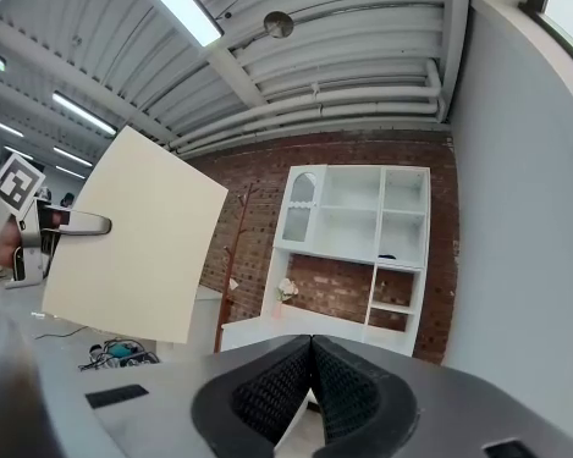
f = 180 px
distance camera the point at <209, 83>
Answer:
Close to 186 centimeters.
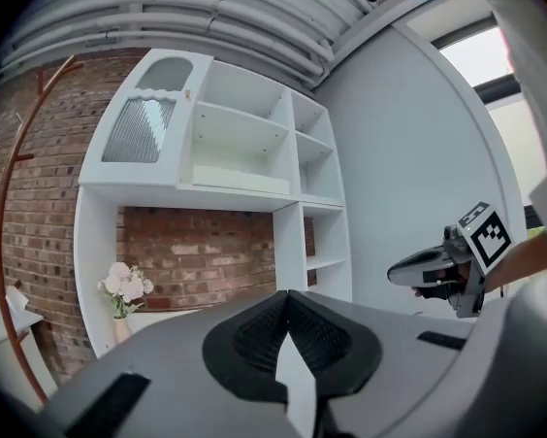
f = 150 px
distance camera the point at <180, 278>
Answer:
Close to 58 centimeters.
